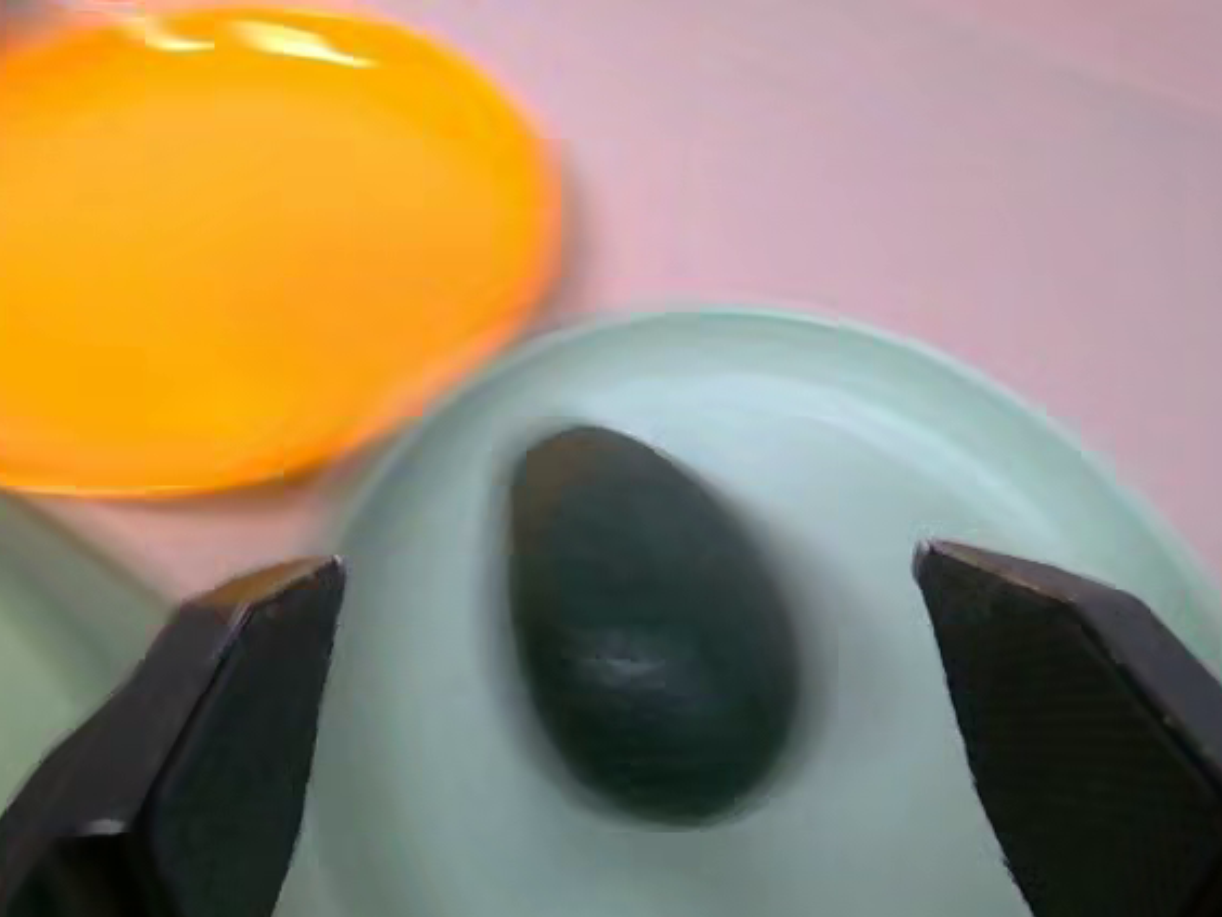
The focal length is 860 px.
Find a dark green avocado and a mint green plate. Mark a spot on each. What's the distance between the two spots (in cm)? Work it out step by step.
Dark green avocado: at (651, 612), depth ≈ 14.6 cm
Mint green plate: at (466, 905), depth ≈ 15.4 cm
Offset across the image ≈ 6.3 cm
Depth offset = 15.4 - 14.6 = 0.8 cm
Distance = sqrt(offset across the image^2 + depth offset^2) = sqrt(6.3^2 + 0.8^2) = 6.4 cm
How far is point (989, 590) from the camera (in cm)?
8.7
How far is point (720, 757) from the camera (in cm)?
14.2
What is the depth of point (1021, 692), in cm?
8.0
